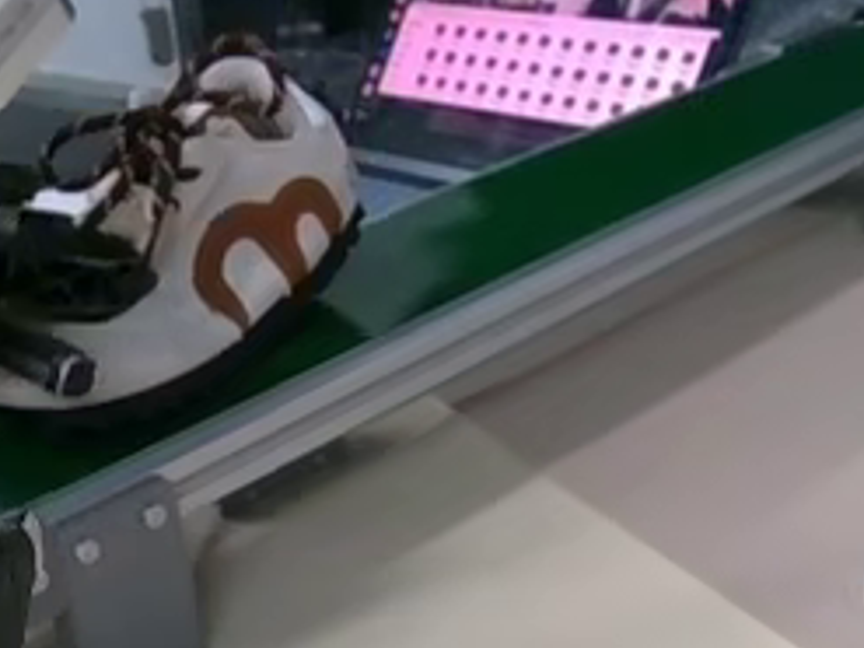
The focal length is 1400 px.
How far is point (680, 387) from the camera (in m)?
0.539
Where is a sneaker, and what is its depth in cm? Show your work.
Location: (152, 271)
Edges: (75, 124), (219, 376)
Apparent span = √((219 - 75)² + (376 - 124)²) = 290 px
True span ≈ 8.7 cm
Depth = focal length × true span / apparent span = 1400 × 8.7 / 290 = 42.0 cm
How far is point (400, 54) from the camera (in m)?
1.019
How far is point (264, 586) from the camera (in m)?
0.448
